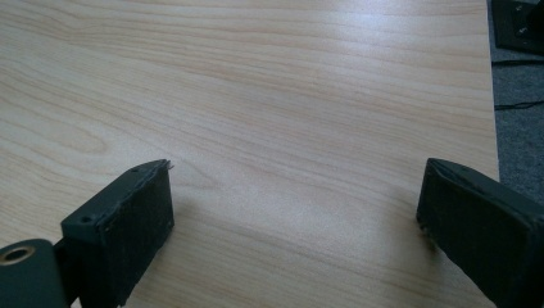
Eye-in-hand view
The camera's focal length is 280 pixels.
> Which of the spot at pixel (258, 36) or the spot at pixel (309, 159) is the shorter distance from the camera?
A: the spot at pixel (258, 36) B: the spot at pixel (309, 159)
B
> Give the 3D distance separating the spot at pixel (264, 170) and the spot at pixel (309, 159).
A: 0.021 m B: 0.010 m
A
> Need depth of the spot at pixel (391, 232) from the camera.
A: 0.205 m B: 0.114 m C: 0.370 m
B
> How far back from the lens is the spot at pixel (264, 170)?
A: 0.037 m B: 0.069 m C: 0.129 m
C
